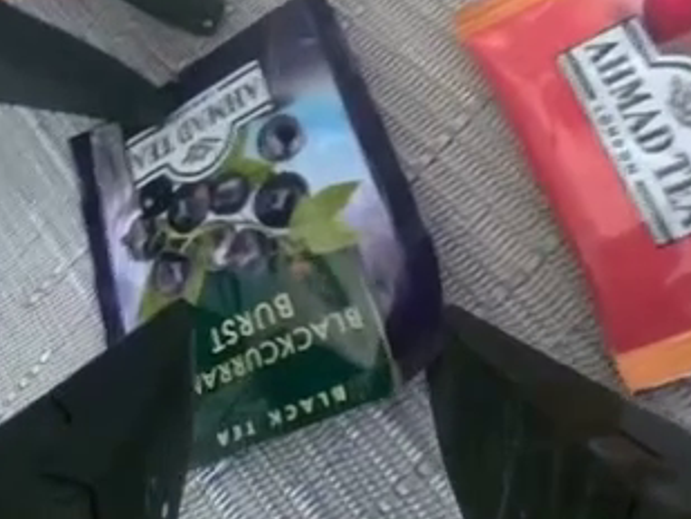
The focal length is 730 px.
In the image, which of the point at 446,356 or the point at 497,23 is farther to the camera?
the point at 497,23

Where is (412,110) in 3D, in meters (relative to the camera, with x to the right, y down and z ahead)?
(0.011, -0.026, 0.127)

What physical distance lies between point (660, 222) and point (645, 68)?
0.023 metres

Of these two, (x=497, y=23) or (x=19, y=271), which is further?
(x=19, y=271)

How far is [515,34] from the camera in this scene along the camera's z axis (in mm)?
119

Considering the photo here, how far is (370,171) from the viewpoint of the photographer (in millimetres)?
120

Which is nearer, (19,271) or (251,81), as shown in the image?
(251,81)

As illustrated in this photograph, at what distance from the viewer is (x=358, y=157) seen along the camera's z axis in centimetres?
12.1

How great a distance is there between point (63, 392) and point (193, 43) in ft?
0.313

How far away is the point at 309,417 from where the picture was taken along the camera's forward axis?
11.5cm

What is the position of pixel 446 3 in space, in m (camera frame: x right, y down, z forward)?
(0.017, -0.045, 0.129)

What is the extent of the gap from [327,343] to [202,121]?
1.96 inches

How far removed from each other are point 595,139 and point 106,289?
89 mm

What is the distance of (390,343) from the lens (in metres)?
0.113

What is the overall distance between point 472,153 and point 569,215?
20 millimetres

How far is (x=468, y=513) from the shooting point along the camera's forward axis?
0.096 metres

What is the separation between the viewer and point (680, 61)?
10.8 cm

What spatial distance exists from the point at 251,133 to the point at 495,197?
0.044 metres

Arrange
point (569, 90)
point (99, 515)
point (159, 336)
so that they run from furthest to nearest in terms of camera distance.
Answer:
1. point (569, 90)
2. point (159, 336)
3. point (99, 515)

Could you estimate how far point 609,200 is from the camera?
10.8cm

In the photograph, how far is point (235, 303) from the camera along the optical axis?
0.123 meters

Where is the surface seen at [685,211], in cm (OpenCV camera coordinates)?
(4.5, -0.7, 10.4)

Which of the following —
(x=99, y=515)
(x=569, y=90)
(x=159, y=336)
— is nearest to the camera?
(x=99, y=515)
